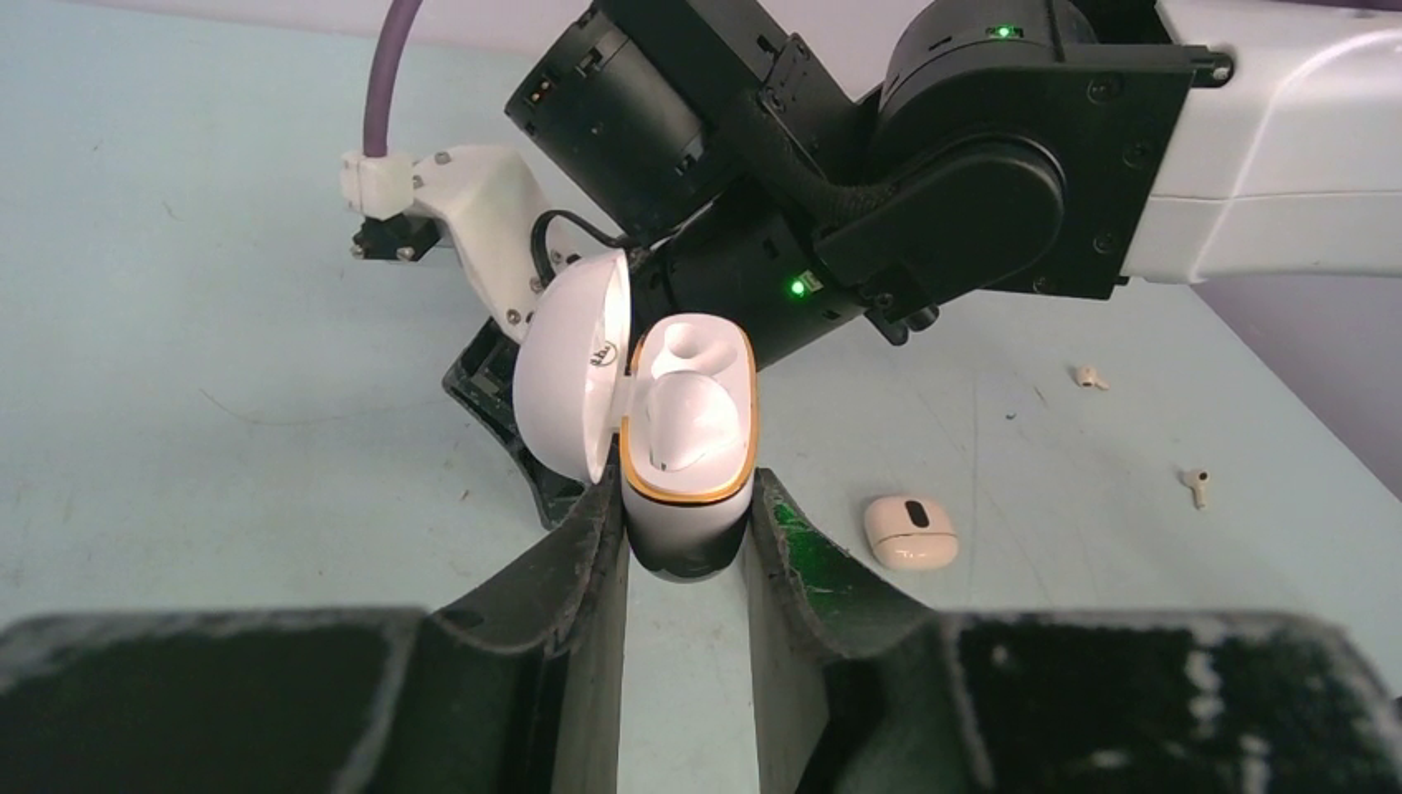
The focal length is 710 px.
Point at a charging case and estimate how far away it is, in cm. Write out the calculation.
Pixel: (673, 401)
Edge pixels: (541, 296), (748, 503)
Apparent size = √((748 - 541)² + (503 - 296)²) = 293 px
Actual size ≈ 4.9 cm
Depth = focal length × actual size / apparent size = 710 × 4.9 / 293 = 11.9 cm
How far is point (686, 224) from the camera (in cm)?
23.0
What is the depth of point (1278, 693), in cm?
3.2
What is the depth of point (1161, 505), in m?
0.51
